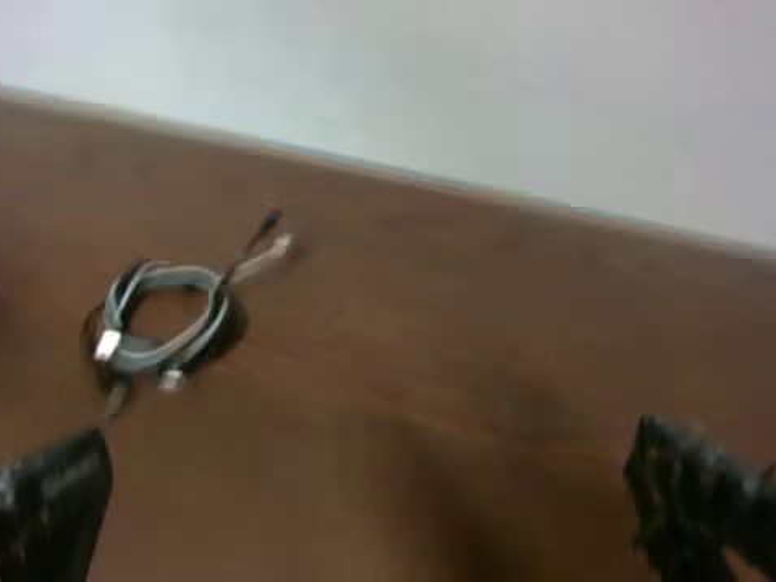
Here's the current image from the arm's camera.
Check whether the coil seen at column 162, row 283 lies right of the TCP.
No.
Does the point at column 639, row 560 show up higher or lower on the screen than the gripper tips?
Lower.
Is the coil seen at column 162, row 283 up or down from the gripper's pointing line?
Down.
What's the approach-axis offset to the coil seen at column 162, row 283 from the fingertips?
About 0.381 m.
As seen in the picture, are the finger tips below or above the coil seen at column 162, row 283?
Below.
